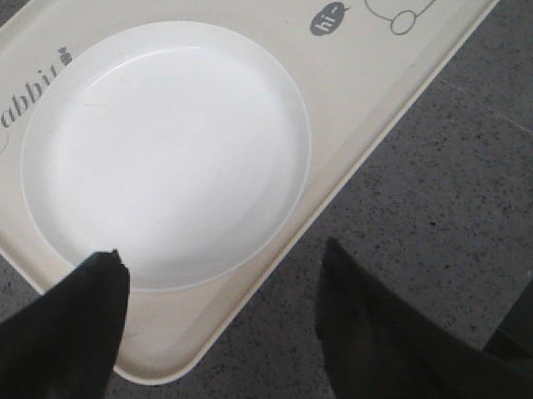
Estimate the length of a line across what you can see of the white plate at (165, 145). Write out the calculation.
Actual size ≈ 18.1 cm
Edges: (40, 103), (294, 203)
Size in pixels = √((294 - 40)² + (203 - 103)²) = 273 px
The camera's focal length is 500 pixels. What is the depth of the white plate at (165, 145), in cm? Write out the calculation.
Depth = focal length × actual size / size in pixels = 500 × 18.1 / 273 = 33.2 cm
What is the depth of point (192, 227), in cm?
31.0
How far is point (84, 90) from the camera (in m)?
0.348
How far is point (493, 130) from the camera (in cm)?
31.5
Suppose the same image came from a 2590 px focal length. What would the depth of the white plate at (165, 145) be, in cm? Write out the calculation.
Depth = focal length × actual size / size in pixels = 2590 × 18.1 / 273 = 171.7 cm
